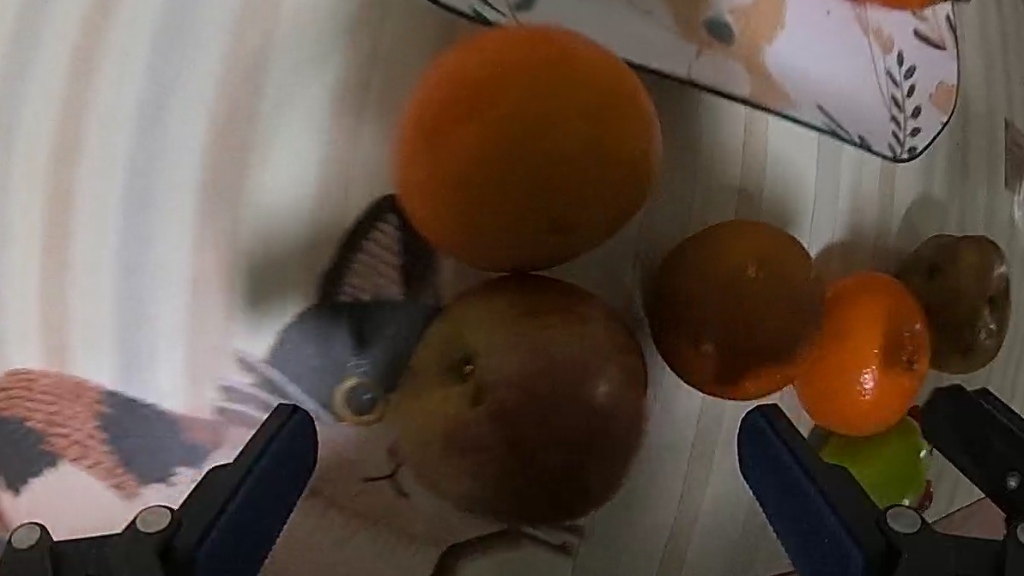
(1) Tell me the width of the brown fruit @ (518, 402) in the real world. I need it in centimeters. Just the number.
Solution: 6.0
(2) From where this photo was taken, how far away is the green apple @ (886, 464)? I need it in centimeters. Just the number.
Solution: 16.0
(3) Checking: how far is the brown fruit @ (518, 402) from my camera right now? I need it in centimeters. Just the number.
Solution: 11.1
